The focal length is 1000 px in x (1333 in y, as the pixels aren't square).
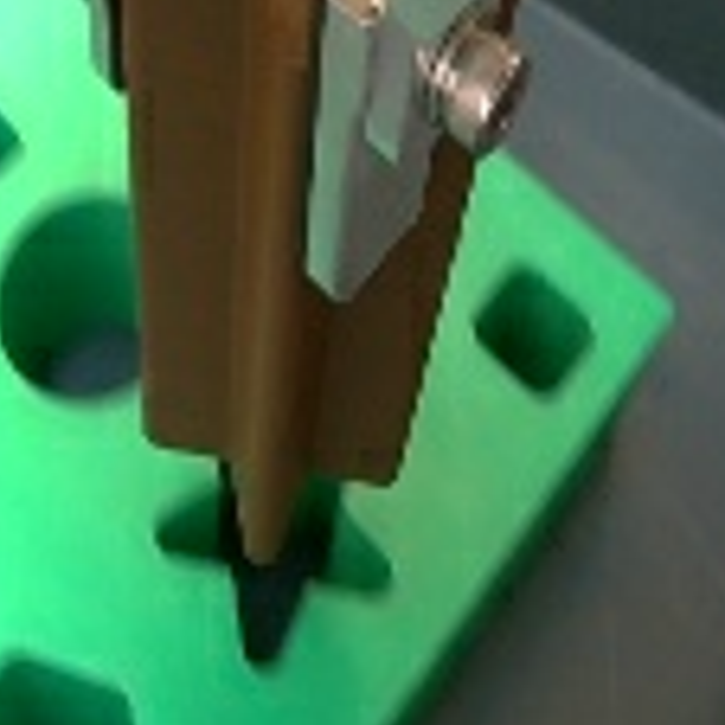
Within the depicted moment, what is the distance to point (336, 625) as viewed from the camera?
23.6cm

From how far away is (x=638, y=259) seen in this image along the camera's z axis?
36.0 cm

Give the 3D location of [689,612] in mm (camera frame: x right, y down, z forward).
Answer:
(92, 54, 307)

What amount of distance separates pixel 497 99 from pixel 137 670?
150 mm

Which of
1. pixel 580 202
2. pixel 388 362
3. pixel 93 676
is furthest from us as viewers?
pixel 580 202

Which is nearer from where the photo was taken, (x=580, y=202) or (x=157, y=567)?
(x=157, y=567)

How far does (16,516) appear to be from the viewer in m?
0.23

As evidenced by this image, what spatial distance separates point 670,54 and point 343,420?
255 millimetres

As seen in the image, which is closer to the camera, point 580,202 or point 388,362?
point 388,362

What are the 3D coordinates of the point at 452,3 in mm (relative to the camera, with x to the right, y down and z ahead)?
(9, -28, 108)

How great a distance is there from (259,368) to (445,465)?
4.20 inches

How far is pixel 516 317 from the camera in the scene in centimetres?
30.0

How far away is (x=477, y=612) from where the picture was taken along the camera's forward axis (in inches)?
10.12

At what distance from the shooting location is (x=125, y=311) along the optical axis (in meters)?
0.31

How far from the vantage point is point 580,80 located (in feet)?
1.29

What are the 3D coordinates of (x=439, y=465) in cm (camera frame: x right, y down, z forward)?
(1.8, 1.9, 25.8)

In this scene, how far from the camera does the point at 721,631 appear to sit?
306mm

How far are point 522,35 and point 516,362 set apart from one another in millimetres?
131

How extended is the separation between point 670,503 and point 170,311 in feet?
0.66

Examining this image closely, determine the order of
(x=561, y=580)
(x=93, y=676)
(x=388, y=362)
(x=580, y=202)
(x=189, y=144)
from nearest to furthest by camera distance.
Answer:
(x=189, y=144)
(x=388, y=362)
(x=93, y=676)
(x=561, y=580)
(x=580, y=202)

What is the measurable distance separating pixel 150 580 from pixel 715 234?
228 mm

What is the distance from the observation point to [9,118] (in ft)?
0.94
